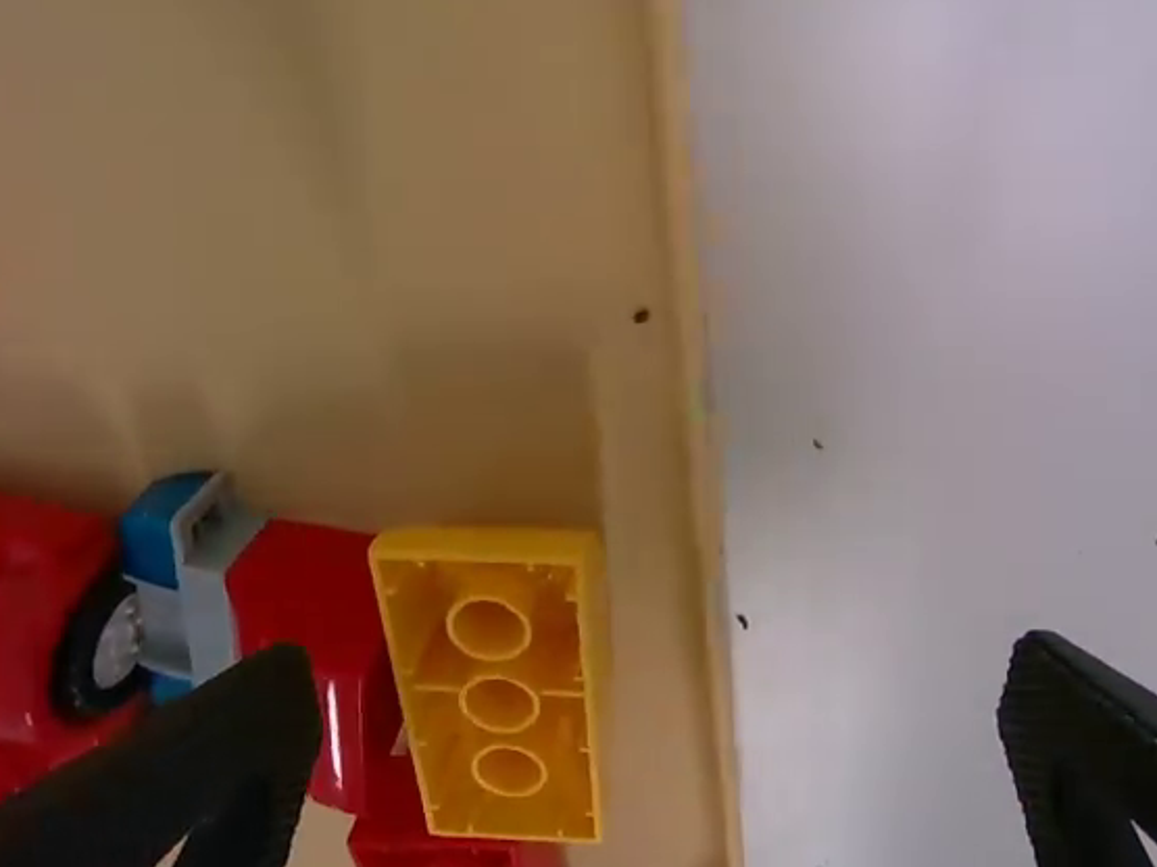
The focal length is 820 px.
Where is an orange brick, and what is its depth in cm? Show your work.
Position in the image: (486, 695)
Opposite edges: (397, 685), (593, 685)
Size in pixels = 593 - 397 = 196 px
True size: about 3.2 cm
Depth = focal length * true size / size in pixels = 820 * 3.2 / 196 = 13.4 cm
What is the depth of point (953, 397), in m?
0.131
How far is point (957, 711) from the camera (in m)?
0.161
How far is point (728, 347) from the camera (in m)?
0.130
